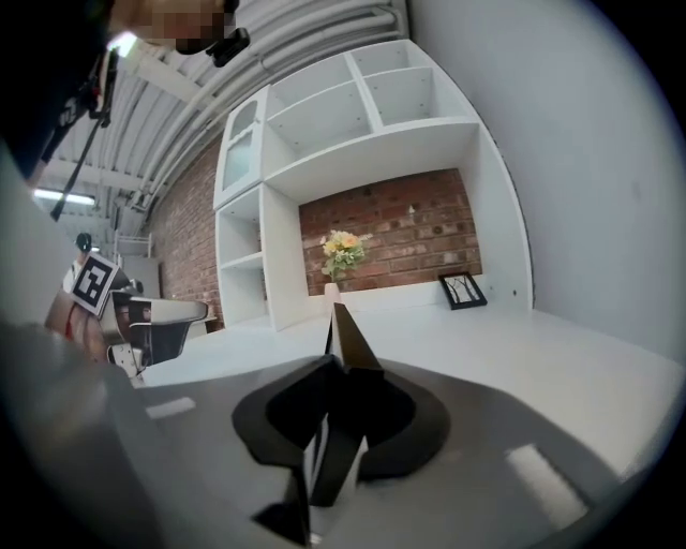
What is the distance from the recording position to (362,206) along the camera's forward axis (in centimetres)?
67.7

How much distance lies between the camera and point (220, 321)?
0.999 meters

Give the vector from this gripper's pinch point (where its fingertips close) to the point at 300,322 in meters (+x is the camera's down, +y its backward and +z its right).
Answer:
(0.119, -0.441, -0.145)

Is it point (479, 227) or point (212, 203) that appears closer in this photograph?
point (479, 227)

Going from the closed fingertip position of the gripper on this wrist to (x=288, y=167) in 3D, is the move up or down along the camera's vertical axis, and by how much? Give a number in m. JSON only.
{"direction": "up", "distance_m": 0.381}

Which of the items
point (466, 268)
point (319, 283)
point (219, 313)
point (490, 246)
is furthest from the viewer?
point (219, 313)

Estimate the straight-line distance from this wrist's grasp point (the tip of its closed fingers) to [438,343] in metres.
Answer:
0.244

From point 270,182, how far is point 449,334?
66.4cm

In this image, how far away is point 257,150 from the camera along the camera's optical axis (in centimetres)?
46.0

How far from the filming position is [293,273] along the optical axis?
0.587 meters

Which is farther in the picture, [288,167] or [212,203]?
[212,203]

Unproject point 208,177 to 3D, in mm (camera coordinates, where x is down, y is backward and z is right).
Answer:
(-861, -1064, -1209)

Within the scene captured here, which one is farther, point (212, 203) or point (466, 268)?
point (212, 203)

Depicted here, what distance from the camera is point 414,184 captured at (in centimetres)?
60.7

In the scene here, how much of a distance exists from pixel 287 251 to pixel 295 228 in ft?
0.398

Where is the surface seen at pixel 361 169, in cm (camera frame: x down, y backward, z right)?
(-35.5, -49.6, 6.2)

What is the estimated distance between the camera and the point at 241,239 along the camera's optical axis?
660 millimetres

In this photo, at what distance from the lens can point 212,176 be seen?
1039mm

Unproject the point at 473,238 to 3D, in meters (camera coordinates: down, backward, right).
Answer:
(-0.142, -0.544, 0.523)

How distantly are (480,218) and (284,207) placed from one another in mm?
702

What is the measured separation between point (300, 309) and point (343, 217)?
0.438 meters

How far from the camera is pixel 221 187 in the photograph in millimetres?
530

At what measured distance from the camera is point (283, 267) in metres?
0.540

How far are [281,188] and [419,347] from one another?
2.086 feet

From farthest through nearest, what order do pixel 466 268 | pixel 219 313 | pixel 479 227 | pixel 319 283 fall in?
1. pixel 219 313
2. pixel 319 283
3. pixel 466 268
4. pixel 479 227

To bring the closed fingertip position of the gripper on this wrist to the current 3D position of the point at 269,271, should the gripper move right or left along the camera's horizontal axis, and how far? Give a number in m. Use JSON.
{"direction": "left", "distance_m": 0.221}

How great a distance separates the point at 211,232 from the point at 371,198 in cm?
118.6
